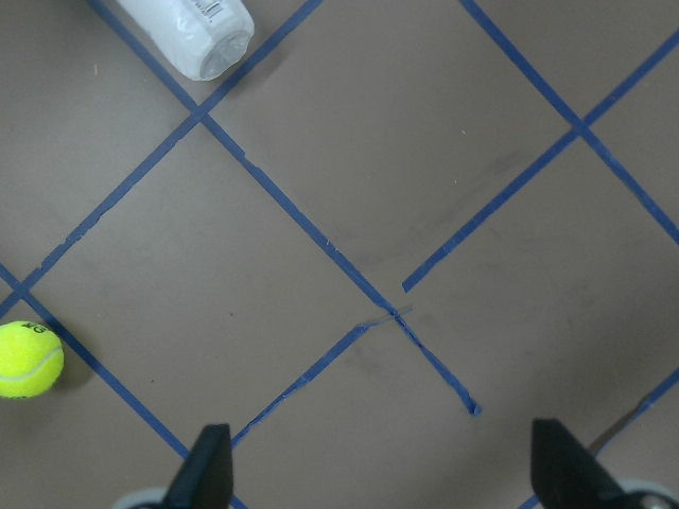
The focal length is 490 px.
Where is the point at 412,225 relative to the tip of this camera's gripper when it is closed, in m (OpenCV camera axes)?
(0.053, -0.086, 0.294)

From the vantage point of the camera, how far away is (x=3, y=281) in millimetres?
465

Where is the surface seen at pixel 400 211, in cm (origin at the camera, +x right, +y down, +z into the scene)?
(5.5, -4.1, 45.4)

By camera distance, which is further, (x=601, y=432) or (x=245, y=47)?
(x=601, y=432)

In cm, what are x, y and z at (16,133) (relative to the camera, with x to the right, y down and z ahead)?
(-29.9, -11.4, 45.2)

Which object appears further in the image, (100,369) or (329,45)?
(100,369)

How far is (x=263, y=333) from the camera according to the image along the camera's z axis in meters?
0.47

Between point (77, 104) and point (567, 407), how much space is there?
53.7 centimetres

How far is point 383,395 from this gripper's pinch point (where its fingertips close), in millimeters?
319

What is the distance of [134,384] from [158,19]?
32.4cm

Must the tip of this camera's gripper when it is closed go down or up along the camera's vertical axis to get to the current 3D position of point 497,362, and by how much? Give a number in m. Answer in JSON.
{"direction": "down", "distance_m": 0.042}

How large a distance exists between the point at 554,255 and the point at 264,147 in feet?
0.93

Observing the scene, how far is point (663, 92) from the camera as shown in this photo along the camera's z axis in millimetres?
440

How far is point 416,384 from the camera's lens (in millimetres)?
468

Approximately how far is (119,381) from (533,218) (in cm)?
41.9

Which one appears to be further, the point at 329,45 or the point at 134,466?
the point at 134,466

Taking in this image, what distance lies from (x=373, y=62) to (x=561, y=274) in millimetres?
260

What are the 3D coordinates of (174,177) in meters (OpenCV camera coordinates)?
(-0.153, -0.073, 0.454)

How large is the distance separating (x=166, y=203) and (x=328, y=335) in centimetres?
19.5

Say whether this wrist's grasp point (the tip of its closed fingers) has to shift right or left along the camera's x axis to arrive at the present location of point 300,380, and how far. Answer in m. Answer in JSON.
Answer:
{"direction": "left", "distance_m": 0.051}

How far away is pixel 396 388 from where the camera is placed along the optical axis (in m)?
0.47

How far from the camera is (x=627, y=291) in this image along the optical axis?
457mm

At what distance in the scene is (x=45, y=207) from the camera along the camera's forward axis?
0.46 meters

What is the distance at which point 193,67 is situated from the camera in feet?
1.28

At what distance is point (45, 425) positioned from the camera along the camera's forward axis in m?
0.48
